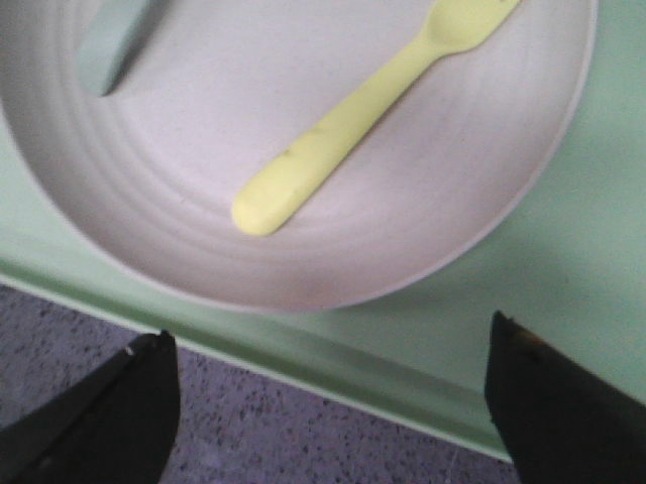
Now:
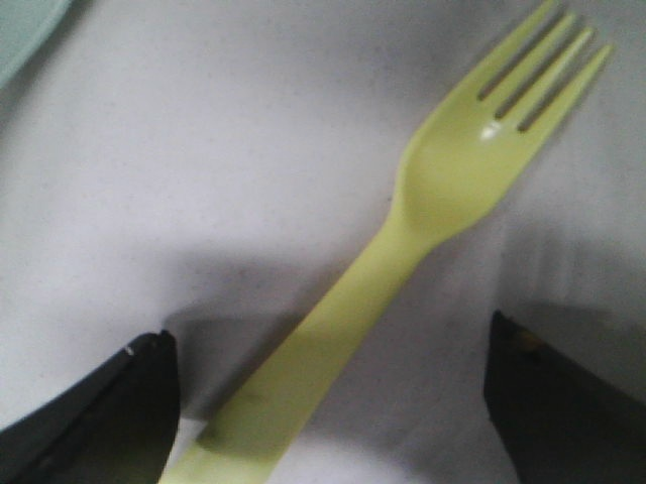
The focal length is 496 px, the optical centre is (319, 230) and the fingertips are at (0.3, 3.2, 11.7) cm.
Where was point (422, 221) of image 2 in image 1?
[439, 36]
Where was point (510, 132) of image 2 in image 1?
[495, 1]
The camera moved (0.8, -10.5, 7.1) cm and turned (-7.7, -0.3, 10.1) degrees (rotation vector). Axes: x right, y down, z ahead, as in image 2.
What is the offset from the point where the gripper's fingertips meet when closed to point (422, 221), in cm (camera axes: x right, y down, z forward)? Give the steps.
In image 1: (439, 36)
Lens distortion: small
Corrected for the turn = (439, 36) rotated by (7.7, 0.3, -10.1) degrees = (406, -66)
Parallax in y = -66 - 221 = -287 px
Pixels from centre = -66 - 230 = -296 px
Depth = (focal length * move down - pixels from centre * move ahead) / parallax = (496 * (-10.5) - (-296) * 7.1) / (-287) = (-5208 - (-2101.6)) / (-287) = -3106.4 / (-287) = 10.8 cm
Right of the camera = (x - centre x) * depth / focal length = (422 - 319) * 10.8 / 496 = 2.2 cm
Down from the camera = (y - centre y) * depth / focal length = (221 - 230) * 10.8 / 496 = -0.2 cm
Offset = (right, down, depth) - fingertips = (2.2, -0.2, 10.8) - (0.3, 3.2, 11.7) = (1.9, -3.4, -0.9) cm
If I closed now, would that point be between the fingertips? no
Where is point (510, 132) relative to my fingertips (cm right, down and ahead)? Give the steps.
In image 1: (495, 1)
Lens distortion: small
Corrected for the turn = (495, 1) rotated by (7.7, 0.3, -10.1) degrees = (460, -117)
Parallax in y = -117 - 132 = -249 px
Pixels from centre = -117 - 230 = -347 px
Depth = (focal length * move down - pixels from centre * move ahead) / parallax = (496 * (-10.5) - (-347) * 7.1) / (-249) = (-5208 - (-2463.7)) / (-249) = -2744.3 / (-249) = 11.0 cm
Right of the camera = (x - centre x) * depth / focal length = (510 - 319) * 11.0 / 496 = 4.2 cm
Down from the camera = (y - centre y) * depth / focal length = (132 - 230) * 11.0 / 496 = -2.2 cm
Offset = (right, down, depth) - fingertips = (4.2, -2.2, 11.0) - (0.3, 3.2, 11.7) = (3.9, -5.4, -0.7) cm
If I closed now, would that point be between the fingertips? no
